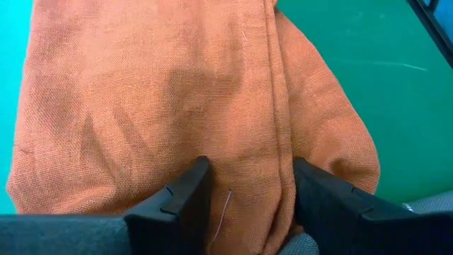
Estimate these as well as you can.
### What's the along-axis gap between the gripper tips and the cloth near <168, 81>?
0.4 inches forward.

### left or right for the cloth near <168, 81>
The answer is left.

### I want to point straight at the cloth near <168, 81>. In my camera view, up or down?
Up in the wrist-cam view.

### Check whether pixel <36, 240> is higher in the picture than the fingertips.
No.

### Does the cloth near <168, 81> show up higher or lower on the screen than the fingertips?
The cloth near <168, 81> is higher in the 2D image.

